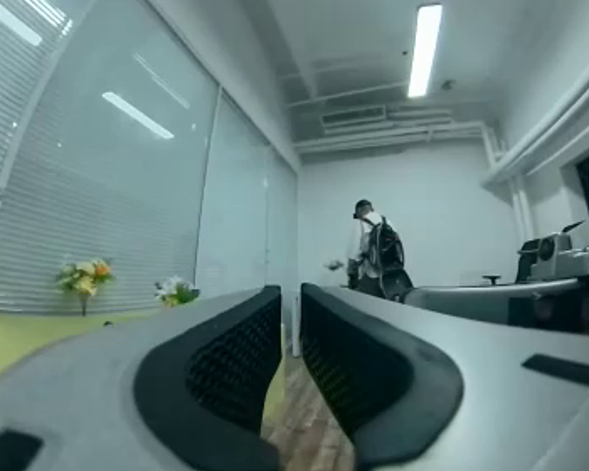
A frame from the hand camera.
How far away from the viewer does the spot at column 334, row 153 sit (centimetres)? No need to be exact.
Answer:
approx. 375cm
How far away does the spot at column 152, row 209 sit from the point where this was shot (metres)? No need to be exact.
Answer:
approx. 1.17m
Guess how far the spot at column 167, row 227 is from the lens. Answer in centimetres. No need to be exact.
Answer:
approx. 128cm
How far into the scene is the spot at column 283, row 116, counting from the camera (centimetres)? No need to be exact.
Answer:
approx. 311cm
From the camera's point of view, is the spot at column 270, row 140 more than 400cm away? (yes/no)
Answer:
no
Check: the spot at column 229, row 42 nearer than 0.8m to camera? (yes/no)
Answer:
no
